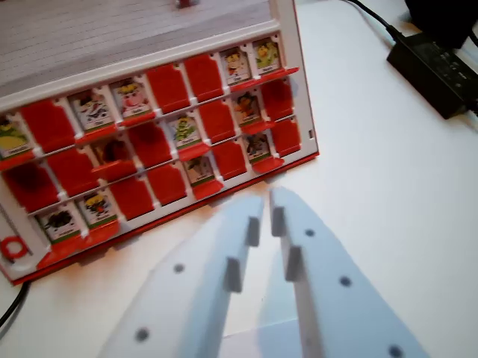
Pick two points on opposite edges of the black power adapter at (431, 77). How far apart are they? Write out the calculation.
Real size ≈ 6.5 cm
Edge pixels: (418, 91), (455, 54)
Size in pixels = sqrt((455 - 418)^2 + (91 - 54)^2) = 52 px
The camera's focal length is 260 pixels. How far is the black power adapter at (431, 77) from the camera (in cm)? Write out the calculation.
Depth = focal length * real size / size in pixels = 260 * 6.5 / 52 = 32.5 cm
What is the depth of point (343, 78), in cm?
34.5
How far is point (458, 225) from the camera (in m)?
0.253
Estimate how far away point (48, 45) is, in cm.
18.4
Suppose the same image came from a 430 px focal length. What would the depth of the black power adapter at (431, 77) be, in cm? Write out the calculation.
Depth = focal length * real size / size in pixels = 430 * 6.5 / 52 = 53.8 cm
